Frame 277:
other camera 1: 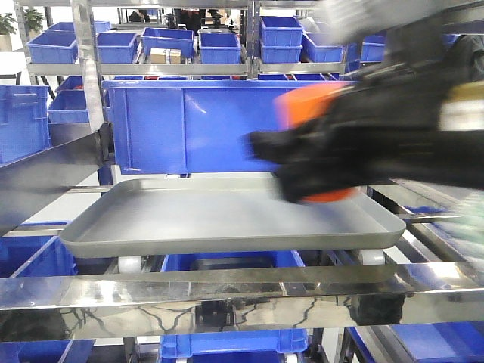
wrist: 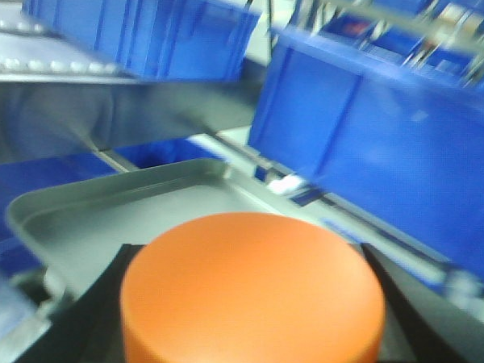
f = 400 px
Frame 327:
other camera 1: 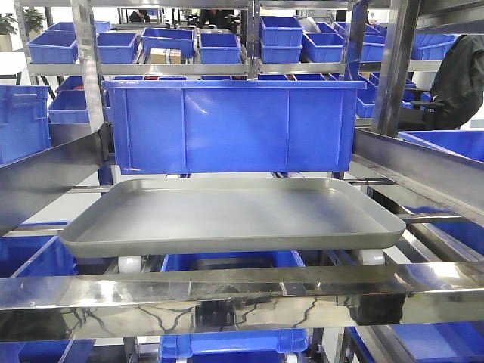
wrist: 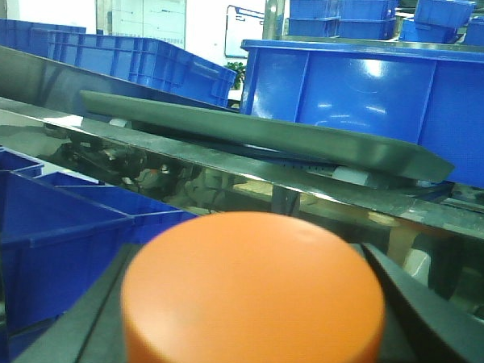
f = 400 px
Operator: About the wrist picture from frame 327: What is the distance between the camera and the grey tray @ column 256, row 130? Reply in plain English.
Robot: The z-distance from the camera to the grey tray @ column 256, row 130 is 0.306 m.
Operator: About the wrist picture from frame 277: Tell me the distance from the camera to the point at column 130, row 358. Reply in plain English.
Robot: Seen from the camera, the point at column 130, row 358 lies at a depth of 0.070 m.
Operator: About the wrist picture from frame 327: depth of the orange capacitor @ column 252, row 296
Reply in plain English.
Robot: Relative to the camera, the orange capacitor @ column 252, row 296 sits at a depth of 0.071 m.
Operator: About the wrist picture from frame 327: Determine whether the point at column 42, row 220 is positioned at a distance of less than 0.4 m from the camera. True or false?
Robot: false
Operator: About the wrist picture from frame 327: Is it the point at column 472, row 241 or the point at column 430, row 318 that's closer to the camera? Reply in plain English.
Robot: Of the two, the point at column 472, row 241 and the point at column 430, row 318, the one nearest the camera is the point at column 430, row 318.
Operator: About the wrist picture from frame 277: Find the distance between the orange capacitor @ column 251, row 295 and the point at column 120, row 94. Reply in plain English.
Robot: Measured point to point, the orange capacitor @ column 251, row 295 and the point at column 120, row 94 are 0.478 m apart.
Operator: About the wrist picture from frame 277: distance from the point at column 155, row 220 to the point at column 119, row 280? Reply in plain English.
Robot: Between the point at column 155, row 220 and the point at column 119, row 280, the distance is 0.271 m.
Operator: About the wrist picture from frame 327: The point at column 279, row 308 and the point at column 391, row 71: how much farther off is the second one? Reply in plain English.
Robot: The camera's distance to the point at column 391, row 71 is greater than its distance to the point at column 279, row 308 by 0.519 m.
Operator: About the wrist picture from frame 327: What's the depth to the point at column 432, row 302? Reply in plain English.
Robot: The point at column 432, row 302 appears at a camera distance of 0.085 m.
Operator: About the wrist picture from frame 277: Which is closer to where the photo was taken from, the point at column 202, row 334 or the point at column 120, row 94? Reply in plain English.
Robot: From the camera's viewpoint, the closer of the point at column 202, row 334 and the point at column 120, row 94 is the point at column 202, row 334.
